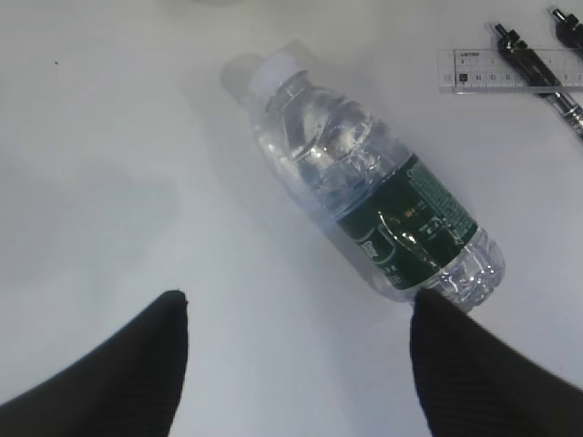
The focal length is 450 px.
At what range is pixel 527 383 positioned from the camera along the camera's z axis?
0.248ft

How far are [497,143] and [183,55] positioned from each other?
0.214 meters

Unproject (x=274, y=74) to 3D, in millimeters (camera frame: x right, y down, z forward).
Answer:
(-10, -72, 248)

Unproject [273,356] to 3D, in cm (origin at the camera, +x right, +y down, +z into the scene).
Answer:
(-1.1, 9.6, 28.1)

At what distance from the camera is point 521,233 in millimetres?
298

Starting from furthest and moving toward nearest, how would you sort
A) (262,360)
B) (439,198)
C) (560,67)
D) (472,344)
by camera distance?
(560,67)
(262,360)
(439,198)
(472,344)

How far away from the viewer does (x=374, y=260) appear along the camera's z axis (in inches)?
10.03

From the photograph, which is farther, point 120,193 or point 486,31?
point 486,31

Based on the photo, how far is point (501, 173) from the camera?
0.300m

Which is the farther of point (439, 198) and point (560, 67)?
point (560, 67)

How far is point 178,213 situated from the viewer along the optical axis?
28.2cm

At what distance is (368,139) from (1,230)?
0.740 ft

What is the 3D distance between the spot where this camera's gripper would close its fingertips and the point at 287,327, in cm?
16.9

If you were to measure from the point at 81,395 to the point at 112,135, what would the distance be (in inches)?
9.30

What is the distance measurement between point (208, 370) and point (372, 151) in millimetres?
166

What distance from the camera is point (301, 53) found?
29.5 cm

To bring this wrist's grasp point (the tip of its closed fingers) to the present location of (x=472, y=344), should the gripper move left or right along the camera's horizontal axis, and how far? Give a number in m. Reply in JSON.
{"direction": "right", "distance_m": 0.033}

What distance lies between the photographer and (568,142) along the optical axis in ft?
0.998

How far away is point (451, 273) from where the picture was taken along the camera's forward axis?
9.33 inches

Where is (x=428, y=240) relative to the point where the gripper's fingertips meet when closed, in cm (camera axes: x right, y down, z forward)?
(6.9, -1.2, 11.4)

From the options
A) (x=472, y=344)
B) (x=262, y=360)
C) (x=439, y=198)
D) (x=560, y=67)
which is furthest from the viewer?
(x=560, y=67)

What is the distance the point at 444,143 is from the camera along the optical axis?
0.298 meters

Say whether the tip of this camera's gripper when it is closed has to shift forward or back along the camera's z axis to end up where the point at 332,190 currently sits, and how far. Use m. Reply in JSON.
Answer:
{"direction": "forward", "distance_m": 0.126}

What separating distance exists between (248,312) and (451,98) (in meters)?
0.193

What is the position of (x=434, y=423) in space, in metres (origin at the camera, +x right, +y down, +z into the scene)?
(0.033, 0.051, 0.105)

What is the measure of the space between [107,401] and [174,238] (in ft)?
0.699

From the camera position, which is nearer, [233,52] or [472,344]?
[472,344]
